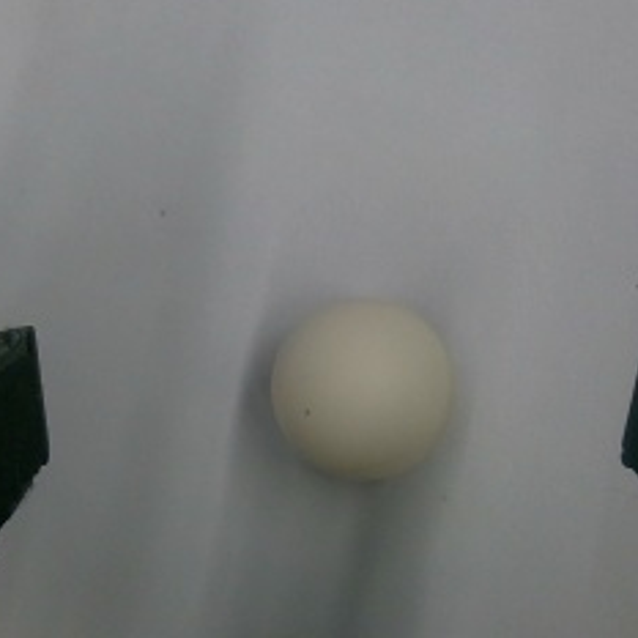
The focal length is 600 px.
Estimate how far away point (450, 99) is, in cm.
16.5
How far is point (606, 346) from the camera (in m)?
0.154
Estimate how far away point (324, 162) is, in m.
0.166
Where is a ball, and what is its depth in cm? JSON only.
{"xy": [362, 390], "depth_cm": 11.9}
